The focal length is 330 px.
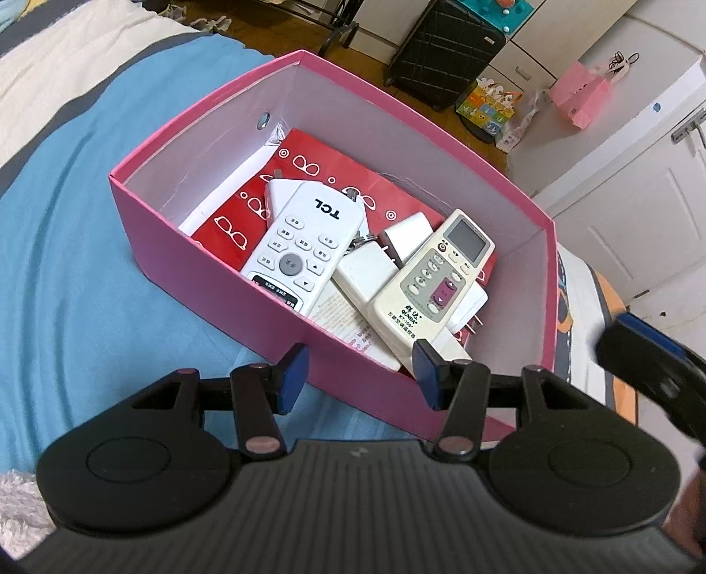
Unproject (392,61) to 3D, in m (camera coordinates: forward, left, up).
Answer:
(1.254, -0.157, 0.941)

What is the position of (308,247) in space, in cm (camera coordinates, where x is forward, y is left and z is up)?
(23.5, 3.5, 1.8)

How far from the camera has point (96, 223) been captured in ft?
0.68

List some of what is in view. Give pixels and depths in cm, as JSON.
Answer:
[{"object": "pink box", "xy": [145, 212], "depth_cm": 13.0}, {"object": "red printed paper", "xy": [335, 177], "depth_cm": 29.2}, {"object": "beige air-conditioner remote", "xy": [437, 278], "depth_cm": 25.6}, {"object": "white TCL remote", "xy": [304, 247], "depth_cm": 23.4}]

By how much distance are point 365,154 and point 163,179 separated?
0.588 feet

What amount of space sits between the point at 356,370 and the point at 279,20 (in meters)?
1.66

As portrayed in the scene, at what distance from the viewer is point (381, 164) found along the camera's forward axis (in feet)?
0.97

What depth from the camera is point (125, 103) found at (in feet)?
0.85

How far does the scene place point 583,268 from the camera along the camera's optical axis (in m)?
0.52

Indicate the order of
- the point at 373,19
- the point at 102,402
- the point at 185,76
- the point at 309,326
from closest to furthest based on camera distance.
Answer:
the point at 309,326 < the point at 102,402 < the point at 185,76 < the point at 373,19

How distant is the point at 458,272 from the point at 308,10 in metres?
1.60

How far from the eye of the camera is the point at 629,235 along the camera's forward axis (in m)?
1.13

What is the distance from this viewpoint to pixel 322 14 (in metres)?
1.22

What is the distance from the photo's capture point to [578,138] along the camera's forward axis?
1.05 metres

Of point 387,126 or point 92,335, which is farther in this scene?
point 387,126

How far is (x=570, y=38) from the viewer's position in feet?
3.37

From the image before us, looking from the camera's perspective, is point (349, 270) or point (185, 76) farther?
point (185, 76)

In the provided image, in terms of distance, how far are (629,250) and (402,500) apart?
5.668ft
